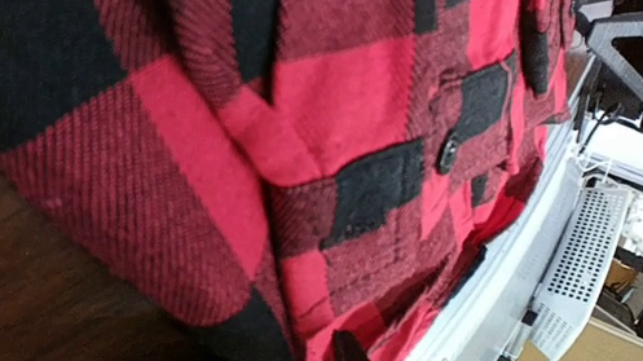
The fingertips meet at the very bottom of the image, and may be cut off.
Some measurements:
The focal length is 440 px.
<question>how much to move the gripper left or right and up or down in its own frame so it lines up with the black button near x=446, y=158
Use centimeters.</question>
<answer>The alignment correction needed for the black button near x=446, y=158 in gripper coordinates is 4.3 centimeters to the right and 3.2 centimeters up.</answer>
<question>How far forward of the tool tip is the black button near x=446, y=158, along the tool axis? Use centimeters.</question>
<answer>About 3.5 centimeters.</answer>
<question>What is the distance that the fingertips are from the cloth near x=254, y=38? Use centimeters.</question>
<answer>Estimated at 7.2 centimeters.</answer>
